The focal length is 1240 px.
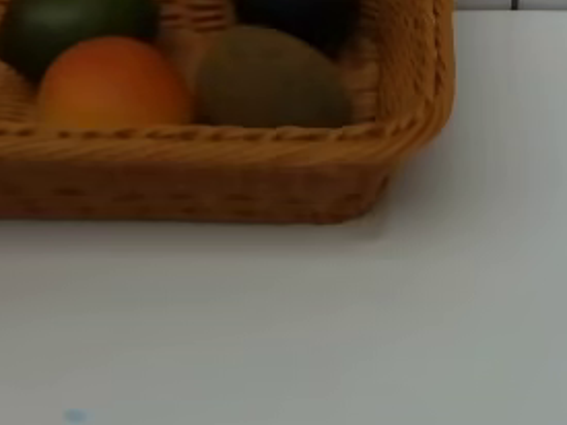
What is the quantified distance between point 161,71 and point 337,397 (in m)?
0.15

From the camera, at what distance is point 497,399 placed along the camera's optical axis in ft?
1.41

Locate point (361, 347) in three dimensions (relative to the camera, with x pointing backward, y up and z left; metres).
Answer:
(-0.452, -0.049, -0.029)

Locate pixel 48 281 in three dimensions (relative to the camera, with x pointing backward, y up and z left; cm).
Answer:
(-49.0, -2.7, 9.1)

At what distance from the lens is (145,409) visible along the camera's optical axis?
437mm

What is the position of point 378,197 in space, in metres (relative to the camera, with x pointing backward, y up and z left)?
(-0.505, 0.006, -0.038)

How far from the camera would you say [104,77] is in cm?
49.1

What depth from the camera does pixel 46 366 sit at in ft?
1.49

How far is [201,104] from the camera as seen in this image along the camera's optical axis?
50.3cm

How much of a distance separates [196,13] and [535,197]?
0.19m

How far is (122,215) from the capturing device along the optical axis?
508 mm

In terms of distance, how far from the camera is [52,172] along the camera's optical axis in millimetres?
479

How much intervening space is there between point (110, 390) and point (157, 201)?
0.09 metres

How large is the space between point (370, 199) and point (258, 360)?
3.36 inches

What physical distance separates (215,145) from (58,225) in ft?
0.30

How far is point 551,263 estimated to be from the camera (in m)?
0.48

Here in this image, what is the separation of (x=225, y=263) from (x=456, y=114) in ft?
0.45

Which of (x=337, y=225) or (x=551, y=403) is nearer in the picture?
(x=551, y=403)

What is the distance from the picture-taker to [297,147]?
455 mm
